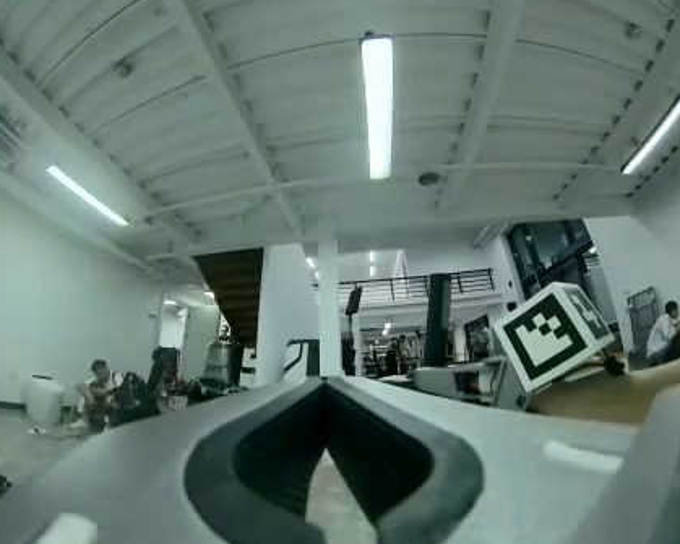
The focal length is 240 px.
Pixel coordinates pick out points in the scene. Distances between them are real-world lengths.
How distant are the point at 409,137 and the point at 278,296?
2.506 meters

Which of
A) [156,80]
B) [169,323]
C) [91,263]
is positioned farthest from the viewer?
[169,323]

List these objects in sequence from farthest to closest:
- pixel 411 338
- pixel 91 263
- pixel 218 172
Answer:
pixel 411 338, pixel 91 263, pixel 218 172

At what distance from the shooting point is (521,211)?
2829mm

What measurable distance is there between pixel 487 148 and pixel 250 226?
3002mm

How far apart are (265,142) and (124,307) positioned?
345.3cm

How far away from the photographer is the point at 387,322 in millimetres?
6565

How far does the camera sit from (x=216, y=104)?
1515 millimetres

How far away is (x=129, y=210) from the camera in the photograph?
2355mm

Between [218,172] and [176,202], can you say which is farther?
[176,202]

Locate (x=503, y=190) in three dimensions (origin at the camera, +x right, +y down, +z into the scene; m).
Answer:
(2.116, -1.003, 2.745)

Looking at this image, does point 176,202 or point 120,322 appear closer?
point 176,202

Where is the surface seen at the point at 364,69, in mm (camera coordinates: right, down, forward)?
(160, -1155, 1137)

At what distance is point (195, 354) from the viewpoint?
402.8cm

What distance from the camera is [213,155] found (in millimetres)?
1994

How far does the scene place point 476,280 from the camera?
259.54 inches

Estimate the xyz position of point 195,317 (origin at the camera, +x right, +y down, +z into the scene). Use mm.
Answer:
(-2796, 927, 4283)

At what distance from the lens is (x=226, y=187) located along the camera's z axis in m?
2.454

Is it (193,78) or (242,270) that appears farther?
(242,270)

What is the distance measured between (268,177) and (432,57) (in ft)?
5.509

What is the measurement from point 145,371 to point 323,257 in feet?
11.952

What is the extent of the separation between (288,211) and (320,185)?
475mm

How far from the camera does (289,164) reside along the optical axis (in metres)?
2.237
